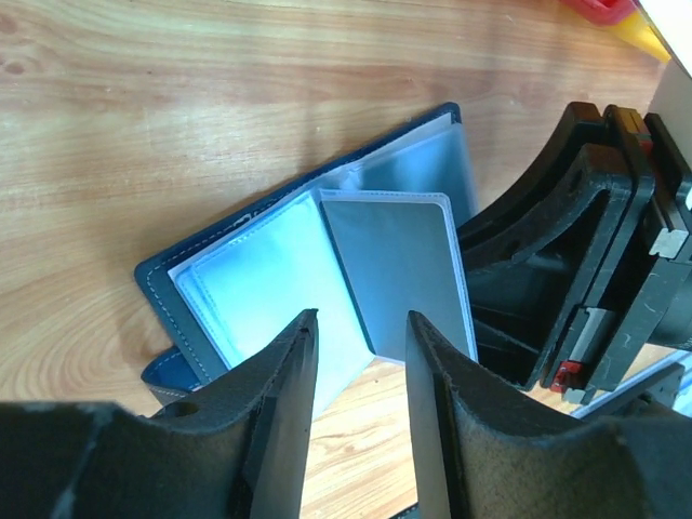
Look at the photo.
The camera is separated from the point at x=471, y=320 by 186 millimeters.
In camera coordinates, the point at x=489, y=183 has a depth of 251 millimeters.
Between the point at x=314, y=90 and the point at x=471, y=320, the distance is 110 millimeters.
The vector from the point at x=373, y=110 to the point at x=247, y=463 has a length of 165 millimeters.
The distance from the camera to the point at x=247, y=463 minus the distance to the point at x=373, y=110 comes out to -136 millimeters.
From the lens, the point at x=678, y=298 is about 146 millimeters away.
